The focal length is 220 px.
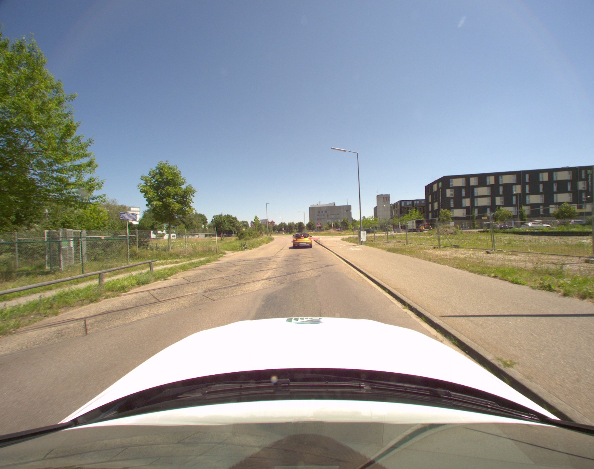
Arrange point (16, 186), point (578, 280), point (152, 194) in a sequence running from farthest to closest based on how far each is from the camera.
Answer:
point (152, 194), point (16, 186), point (578, 280)

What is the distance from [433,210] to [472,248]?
7113cm

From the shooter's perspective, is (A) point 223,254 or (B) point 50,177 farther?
(A) point 223,254

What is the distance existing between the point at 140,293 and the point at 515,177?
87.9 m

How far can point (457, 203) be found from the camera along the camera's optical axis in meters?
65.3

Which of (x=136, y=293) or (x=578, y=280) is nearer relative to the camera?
(x=578, y=280)

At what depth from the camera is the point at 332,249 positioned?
1747cm

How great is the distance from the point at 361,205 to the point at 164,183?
15868mm

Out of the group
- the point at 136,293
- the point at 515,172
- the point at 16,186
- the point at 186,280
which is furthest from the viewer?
the point at 515,172

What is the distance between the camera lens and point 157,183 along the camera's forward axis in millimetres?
16314

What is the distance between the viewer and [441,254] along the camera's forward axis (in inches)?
448

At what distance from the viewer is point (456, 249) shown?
1311 cm

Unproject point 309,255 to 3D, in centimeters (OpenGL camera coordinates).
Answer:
(51, -142, -1443)

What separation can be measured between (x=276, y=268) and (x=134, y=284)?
16.6 ft

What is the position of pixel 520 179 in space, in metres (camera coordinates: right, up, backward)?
(61.64, 14.96, -62.38)

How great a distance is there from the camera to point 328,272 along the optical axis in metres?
8.24

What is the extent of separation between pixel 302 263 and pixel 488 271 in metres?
6.91

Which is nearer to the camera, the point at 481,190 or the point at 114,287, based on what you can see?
the point at 114,287

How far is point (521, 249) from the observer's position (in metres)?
11.7

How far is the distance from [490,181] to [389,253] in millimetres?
73204

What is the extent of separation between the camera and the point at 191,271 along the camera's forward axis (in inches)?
375

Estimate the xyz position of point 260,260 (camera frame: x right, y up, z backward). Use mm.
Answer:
(-2322, -1522, -12687)

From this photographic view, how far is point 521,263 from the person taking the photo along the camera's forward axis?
326 inches
